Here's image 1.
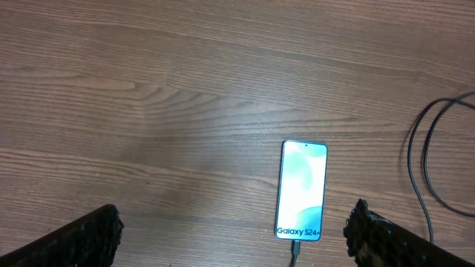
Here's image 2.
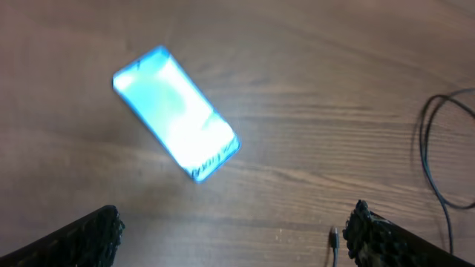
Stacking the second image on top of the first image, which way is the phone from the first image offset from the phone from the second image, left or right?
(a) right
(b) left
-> a
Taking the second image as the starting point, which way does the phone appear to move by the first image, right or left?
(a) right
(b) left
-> a
